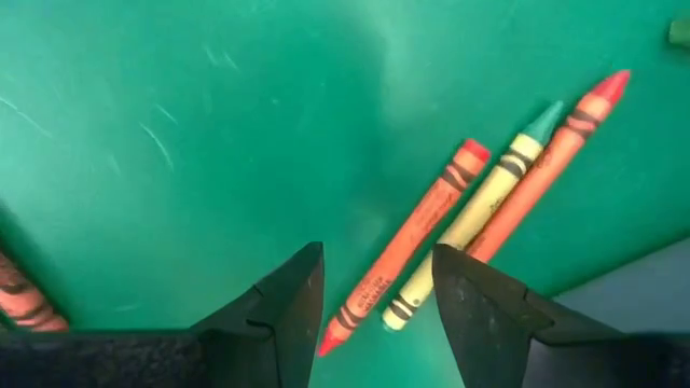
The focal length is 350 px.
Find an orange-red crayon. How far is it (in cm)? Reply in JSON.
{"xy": [470, 157], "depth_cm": 10.5}
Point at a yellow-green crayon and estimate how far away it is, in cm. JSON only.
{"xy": [530, 140], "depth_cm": 10.4}
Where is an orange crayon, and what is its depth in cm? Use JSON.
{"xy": [25, 305], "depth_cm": 10.8}
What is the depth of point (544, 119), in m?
0.105
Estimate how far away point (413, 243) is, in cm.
11.3
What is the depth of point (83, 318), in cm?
11.9
